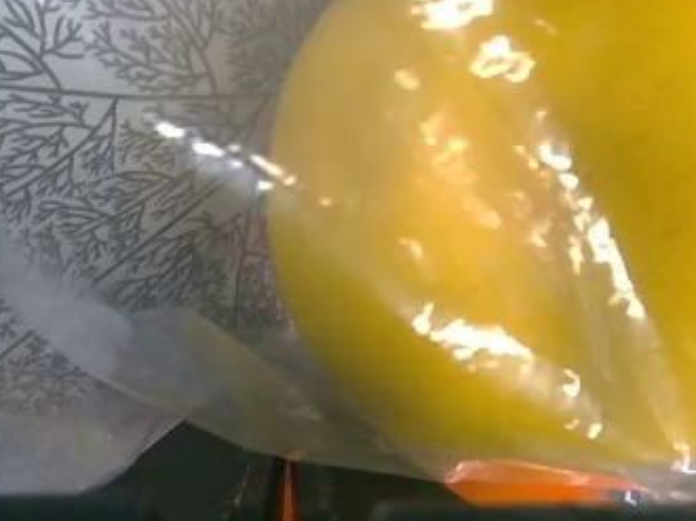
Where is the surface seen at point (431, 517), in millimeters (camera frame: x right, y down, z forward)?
(3, 10, 34)

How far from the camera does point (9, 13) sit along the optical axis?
0.092m

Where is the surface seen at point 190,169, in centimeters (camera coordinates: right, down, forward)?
(-2.3, -1.3, 11.9)

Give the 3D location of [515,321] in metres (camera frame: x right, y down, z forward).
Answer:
(0.019, 0.007, 0.096)

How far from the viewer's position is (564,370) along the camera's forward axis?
0.096 meters

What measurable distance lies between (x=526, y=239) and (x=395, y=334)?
0.060 ft

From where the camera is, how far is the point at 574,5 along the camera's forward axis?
9.8 centimetres

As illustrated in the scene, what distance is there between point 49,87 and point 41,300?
0.032 metres

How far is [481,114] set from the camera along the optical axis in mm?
95

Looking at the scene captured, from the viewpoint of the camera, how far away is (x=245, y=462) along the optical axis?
87mm

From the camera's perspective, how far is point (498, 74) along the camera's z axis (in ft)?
0.316

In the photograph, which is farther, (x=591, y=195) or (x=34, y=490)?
(x=34, y=490)

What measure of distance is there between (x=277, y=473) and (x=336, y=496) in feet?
0.035

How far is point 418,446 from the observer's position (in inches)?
3.99

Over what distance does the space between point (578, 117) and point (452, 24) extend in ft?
0.059

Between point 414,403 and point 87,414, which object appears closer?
point 414,403

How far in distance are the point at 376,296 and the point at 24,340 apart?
0.056 m

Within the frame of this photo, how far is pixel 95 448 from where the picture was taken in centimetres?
13.8

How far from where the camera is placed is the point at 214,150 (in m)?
0.120

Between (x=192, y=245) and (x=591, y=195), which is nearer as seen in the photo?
(x=591, y=195)
